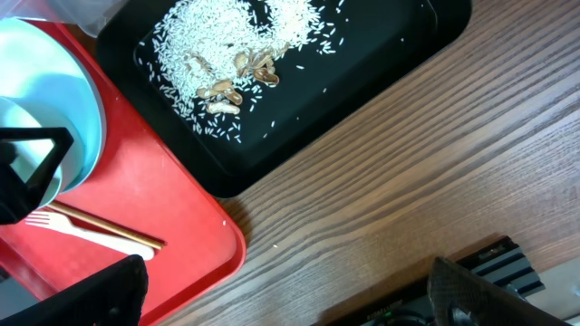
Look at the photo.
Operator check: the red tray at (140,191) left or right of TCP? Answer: Left, I think.
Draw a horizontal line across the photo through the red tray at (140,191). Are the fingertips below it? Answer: Yes.
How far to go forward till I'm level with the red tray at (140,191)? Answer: The red tray at (140,191): 220 millimetres.
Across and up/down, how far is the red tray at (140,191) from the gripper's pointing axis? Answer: The gripper should go 171 millimetres to the left and 100 millimetres down.
